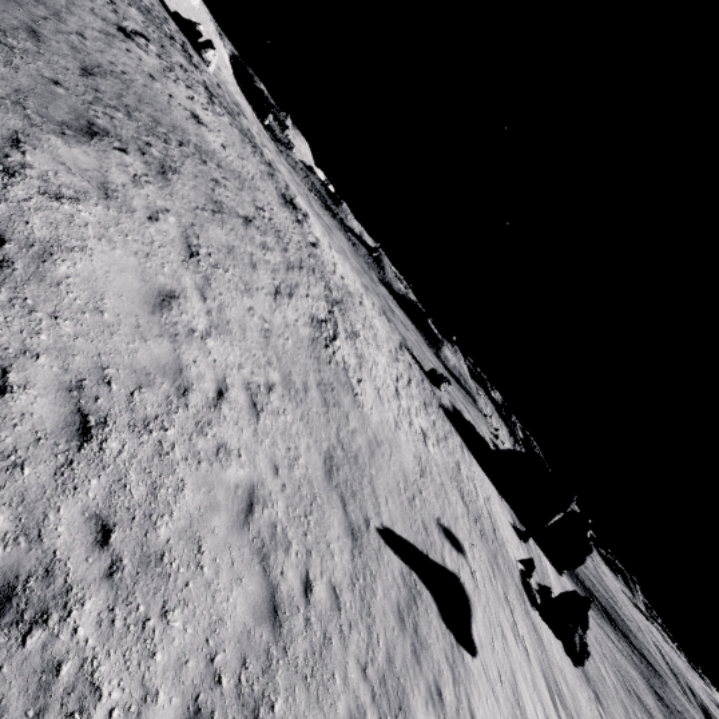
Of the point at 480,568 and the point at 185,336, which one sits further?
the point at 480,568

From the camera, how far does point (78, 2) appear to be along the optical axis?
12.4 m

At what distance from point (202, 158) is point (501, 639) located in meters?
21.9

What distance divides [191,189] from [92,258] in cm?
579

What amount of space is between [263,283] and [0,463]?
9.68 metres

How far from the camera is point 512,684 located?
1608 cm

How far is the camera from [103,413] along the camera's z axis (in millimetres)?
5936

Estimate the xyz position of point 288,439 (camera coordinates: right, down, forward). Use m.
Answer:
(-1.67, 1.87, 10.18)

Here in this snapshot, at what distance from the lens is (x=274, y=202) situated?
66.9ft

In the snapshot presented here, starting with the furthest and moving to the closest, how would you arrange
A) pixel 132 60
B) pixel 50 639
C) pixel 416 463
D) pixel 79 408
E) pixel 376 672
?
1. pixel 416 463
2. pixel 132 60
3. pixel 376 672
4. pixel 79 408
5. pixel 50 639

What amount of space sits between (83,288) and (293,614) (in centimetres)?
623

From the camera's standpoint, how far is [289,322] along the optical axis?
45.9ft

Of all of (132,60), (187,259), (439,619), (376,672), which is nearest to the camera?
(376,672)

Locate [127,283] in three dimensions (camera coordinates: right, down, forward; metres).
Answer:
(-4.08, -1.34, 7.77)

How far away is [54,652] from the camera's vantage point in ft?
13.5

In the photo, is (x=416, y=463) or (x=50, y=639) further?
(x=416, y=463)

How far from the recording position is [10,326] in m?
5.47

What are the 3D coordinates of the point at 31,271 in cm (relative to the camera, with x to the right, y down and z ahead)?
(-453, -122, 615)

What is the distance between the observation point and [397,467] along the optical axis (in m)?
16.9

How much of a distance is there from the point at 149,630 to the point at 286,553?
313 centimetres

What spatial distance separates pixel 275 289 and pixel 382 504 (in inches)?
307

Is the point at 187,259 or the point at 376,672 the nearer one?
the point at 376,672

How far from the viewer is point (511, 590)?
24688 millimetres
